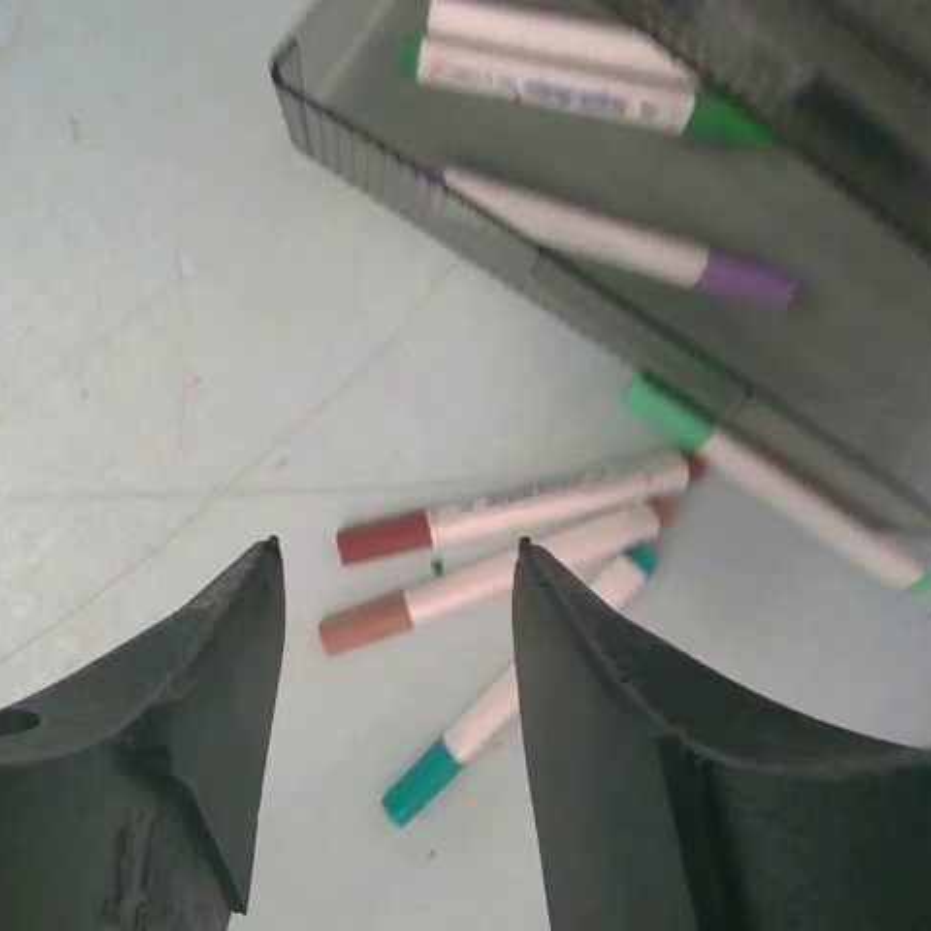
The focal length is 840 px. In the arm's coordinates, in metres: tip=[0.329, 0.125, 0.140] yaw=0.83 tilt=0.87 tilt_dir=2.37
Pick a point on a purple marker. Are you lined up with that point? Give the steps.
Purple marker: at (675, 260)
Where the gripper would land if lowered straight down: (385, 508)
Offset right in the picture ≈ 0.090 m
Offset up in the picture ≈ 0.078 m
Picture right, in the arm's axes = (cos(yaw), sin(yaw)) = (cos(0.83), sin(0.83)) = (0.675, 0.738)
Picture up, in the arm's axes = (-sin(yaw), cos(yaw)) = (-0.738, 0.675)
Move = offset right * picture right + offset up * picture up = 0.090 * (0.675, 0.738) + 0.078 * (-0.738, 0.675) = (0.003, 0.119) m
New position = tip + move = (0.329, 0.125) + (0.003, 0.119) = (0.332, 0.244) m
Length of the move = sqrt(0.003^2 + 0.119^2) = 0.119 m
Lined up (within 0.02 m)? 0.119 >= 0.02, so no
